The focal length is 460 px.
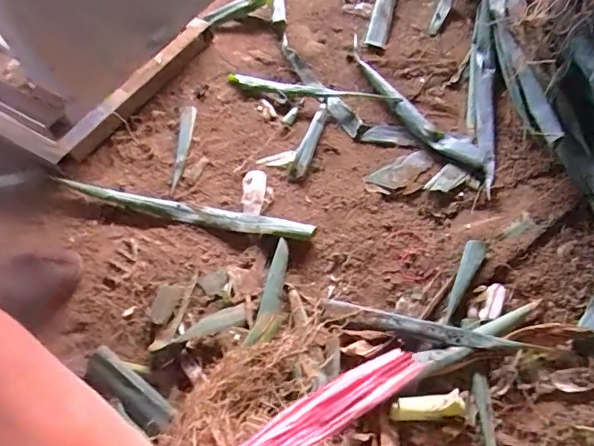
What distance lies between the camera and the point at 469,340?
1.350ft

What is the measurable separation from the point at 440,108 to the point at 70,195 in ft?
1.557

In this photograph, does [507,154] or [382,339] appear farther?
[507,154]

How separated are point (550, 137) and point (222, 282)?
0.384 meters

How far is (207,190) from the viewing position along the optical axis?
22.65 inches

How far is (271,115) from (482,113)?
0.272m

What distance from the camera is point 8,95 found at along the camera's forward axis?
15.88 inches

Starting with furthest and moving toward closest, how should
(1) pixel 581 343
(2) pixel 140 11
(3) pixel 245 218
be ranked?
(2) pixel 140 11 → (3) pixel 245 218 → (1) pixel 581 343

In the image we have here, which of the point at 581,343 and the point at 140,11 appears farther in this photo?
the point at 140,11

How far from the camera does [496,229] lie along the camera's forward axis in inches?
18.83

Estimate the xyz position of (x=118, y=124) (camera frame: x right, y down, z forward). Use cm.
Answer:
(-23.8, -13.2, 64.3)

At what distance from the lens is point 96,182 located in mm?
588

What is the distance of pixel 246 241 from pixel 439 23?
45.0 centimetres

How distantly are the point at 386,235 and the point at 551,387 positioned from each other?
0.215 metres

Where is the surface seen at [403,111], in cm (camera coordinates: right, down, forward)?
(13.7, -14.4, 58.6)

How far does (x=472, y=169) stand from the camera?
1.745 feet

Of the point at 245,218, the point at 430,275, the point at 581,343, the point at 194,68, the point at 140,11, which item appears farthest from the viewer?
the point at 194,68

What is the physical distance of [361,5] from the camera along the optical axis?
2.323 feet

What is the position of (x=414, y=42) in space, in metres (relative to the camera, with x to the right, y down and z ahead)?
(0.172, -0.265, 0.667)

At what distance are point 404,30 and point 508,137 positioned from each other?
25.0cm

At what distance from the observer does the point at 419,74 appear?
628 millimetres

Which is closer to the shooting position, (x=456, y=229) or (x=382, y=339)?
(x=382, y=339)

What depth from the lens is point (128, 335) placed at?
0.478 meters
